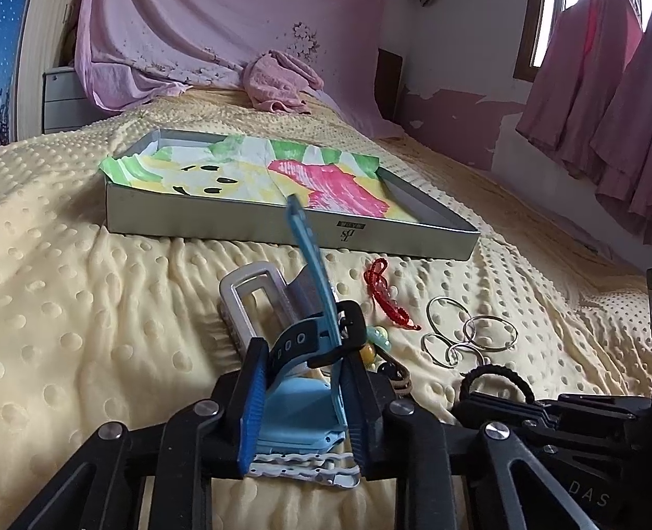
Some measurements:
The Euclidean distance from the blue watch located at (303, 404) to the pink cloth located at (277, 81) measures 129.6 centimetres.
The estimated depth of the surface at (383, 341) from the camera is 17.9 centimetres.
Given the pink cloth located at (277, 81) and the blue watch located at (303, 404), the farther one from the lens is the pink cloth.
